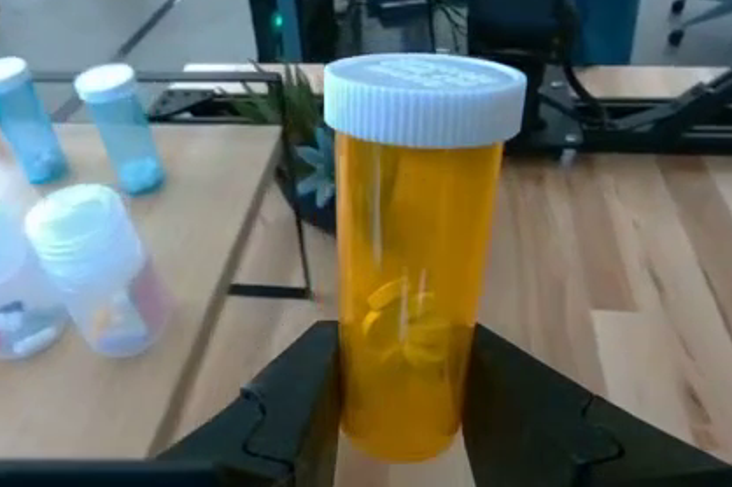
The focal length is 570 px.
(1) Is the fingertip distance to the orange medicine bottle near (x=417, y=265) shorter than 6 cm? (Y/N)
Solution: Y
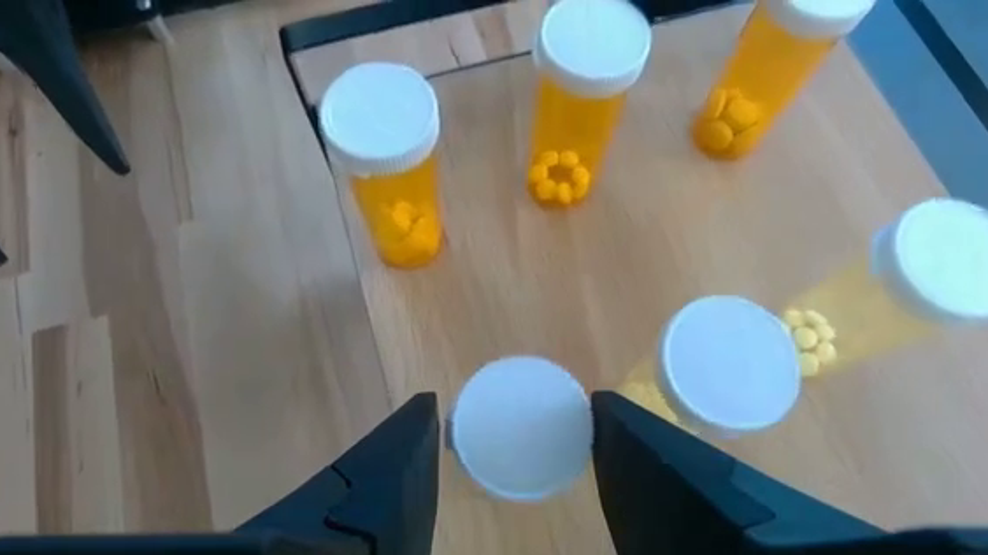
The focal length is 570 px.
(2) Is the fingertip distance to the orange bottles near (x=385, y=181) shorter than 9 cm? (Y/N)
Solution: Y
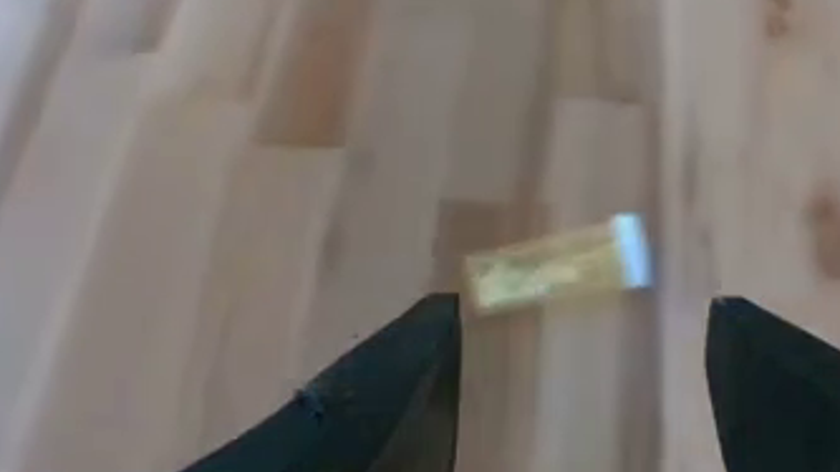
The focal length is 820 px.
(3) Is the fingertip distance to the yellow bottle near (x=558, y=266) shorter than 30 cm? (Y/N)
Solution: Y
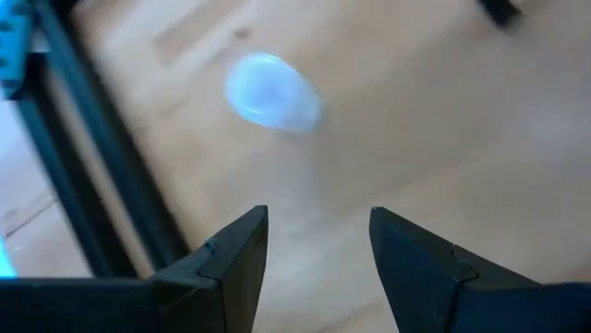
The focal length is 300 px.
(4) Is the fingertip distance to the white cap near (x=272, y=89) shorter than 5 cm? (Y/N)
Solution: N
